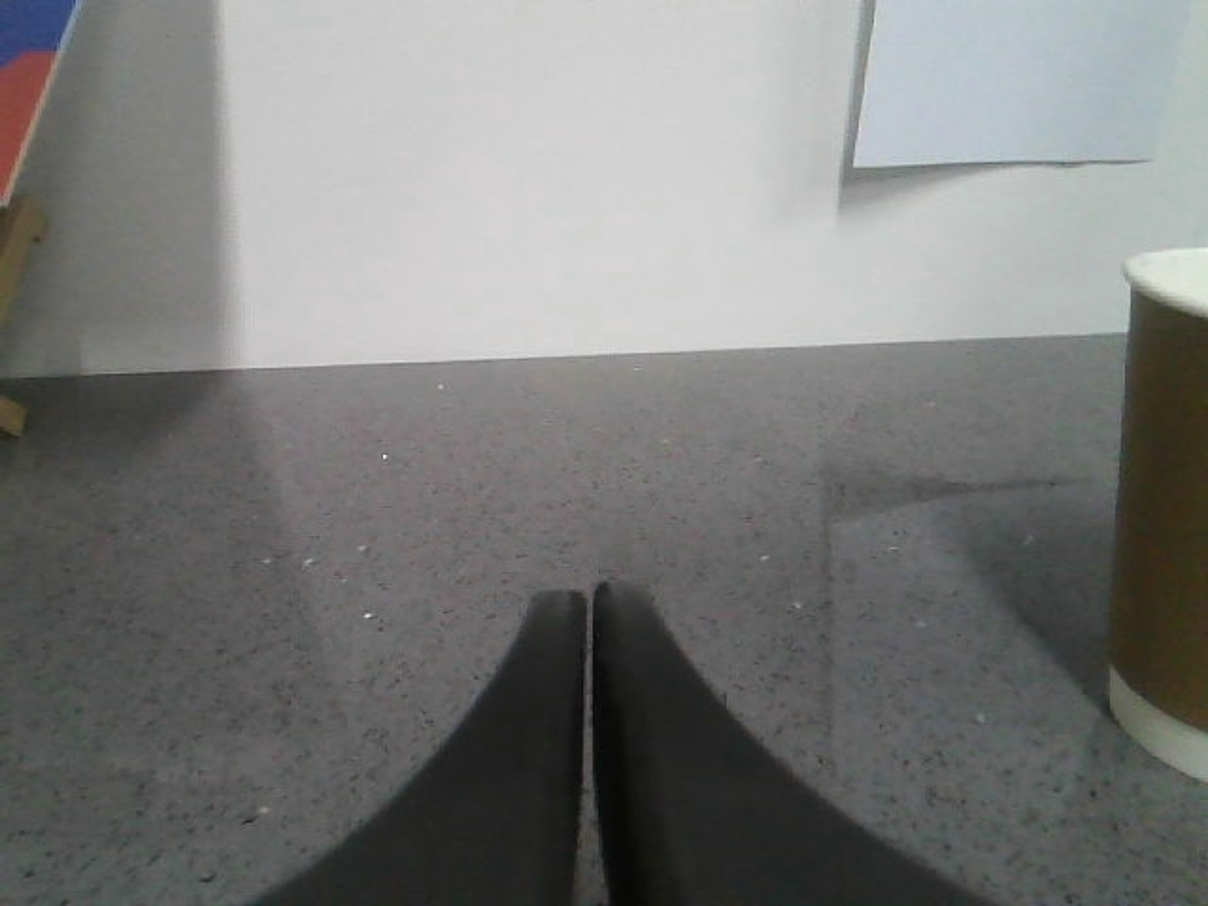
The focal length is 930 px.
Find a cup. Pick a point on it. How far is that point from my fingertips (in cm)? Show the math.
Where the fingertips would meet: at (583, 646), depth ≈ 12.0 cm
Cup: at (1161, 499), depth ≈ 25.1 cm
Forward = object depth - fingertip depth = 25.1 - 12.0 = 13.1 cm
Right of the fingertips ≈ 15.4 cm
Down from the fingertips ≈ -0.7 cm
Total distance = √(forward² + right² + down²) = √(13.1² + 15.4² + (-0.7)²) = 20.2 cm
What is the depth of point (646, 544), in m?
0.388
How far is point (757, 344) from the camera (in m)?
0.635
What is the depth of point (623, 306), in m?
0.624
